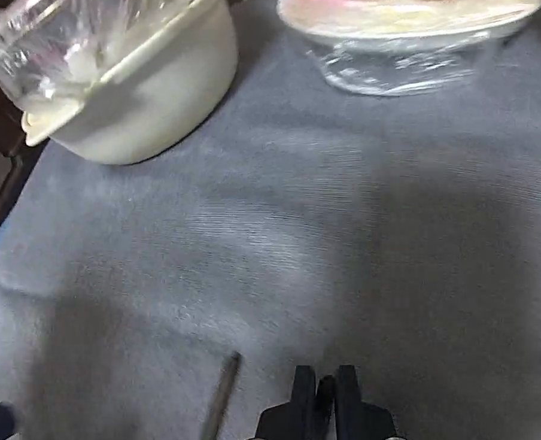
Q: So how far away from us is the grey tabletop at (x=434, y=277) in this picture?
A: Close to 0.13m.
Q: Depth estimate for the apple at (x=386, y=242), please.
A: I don't see any apple in this image.
